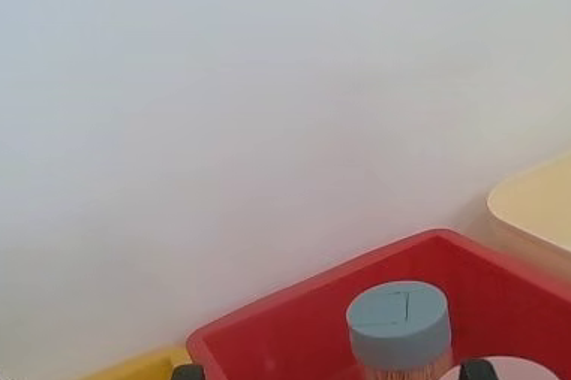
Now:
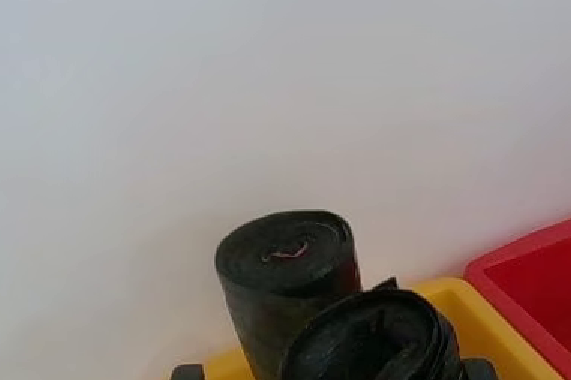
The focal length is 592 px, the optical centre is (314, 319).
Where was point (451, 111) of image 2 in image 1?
[137, 193]
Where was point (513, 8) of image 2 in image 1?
[173, 101]
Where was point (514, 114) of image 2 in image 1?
[208, 191]
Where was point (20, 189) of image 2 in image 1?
out of view
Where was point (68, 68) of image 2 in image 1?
out of view
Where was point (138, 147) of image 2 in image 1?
out of view
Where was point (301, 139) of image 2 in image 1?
out of view
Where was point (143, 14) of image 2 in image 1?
out of view
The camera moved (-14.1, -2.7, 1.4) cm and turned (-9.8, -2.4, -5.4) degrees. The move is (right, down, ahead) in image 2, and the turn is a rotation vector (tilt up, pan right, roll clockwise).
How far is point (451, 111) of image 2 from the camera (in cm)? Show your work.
Same point in image 1: (137, 193)
Lens distortion: small
With the camera's turn undone = (137, 193) rotated by (9.8, 2.4, 5.4) degrees = (173, 68)
Parallax in x = 173 - 451 = -278 px
Pixels from centre = 173 - 314 = -141 px
Depth = (focal length × move right - pixels from centre × move ahead) / parallax = (592 × (-14.1) - (-141) × 1.4) / (-278) = (-8347.2 - (-197.4)) / (-278) = -8149.8 / (-278) = 29.3 cm
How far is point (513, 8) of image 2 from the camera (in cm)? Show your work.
Same point in image 1: (173, 101)
Lens distortion: small
With the camera's turn undone = (173, 101) rotated by (9.8, 2.4, 5.4) degrees = (216, -33)
Parallax in x = 216 - 513 = -297 px
Pixels from centre = 216 - 314 = -98 px
Depth = (focal length × move right - pixels from centre × move ahead) / parallax = (592 × (-14.1) - (-98) × 1.4) / (-297) = (-8347.2 - (-137.2)) / (-297) = -8210 / (-297) = 27.6 cm
